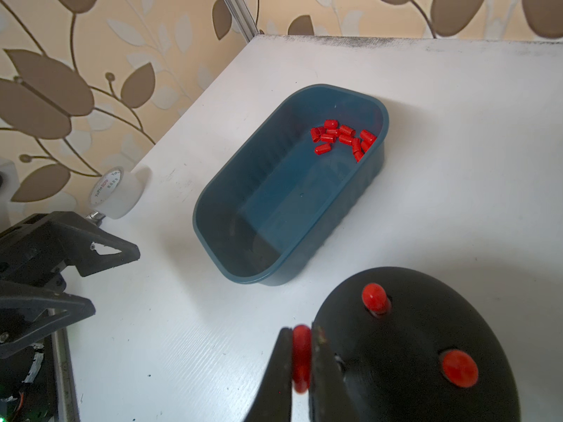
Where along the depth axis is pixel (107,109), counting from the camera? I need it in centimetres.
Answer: about 58.8 cm
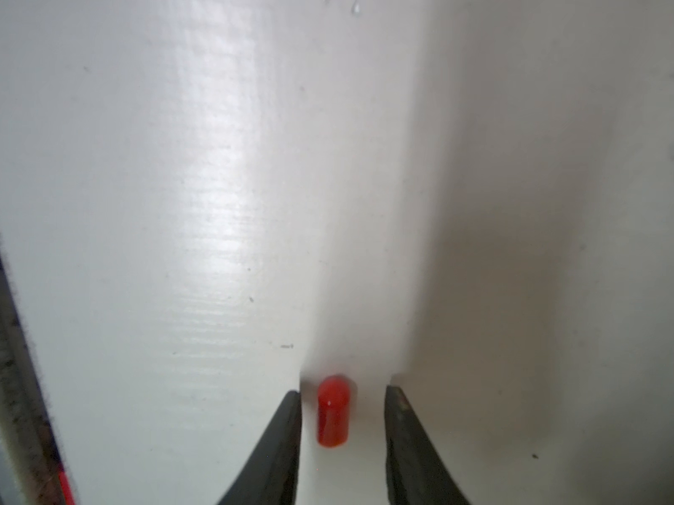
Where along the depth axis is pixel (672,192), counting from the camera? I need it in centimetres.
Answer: about 8.2 cm
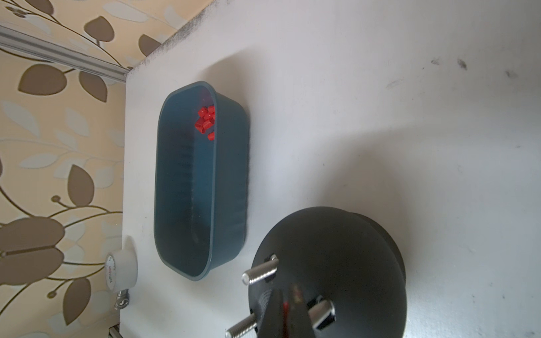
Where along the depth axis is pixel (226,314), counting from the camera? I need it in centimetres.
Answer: about 35.4 cm
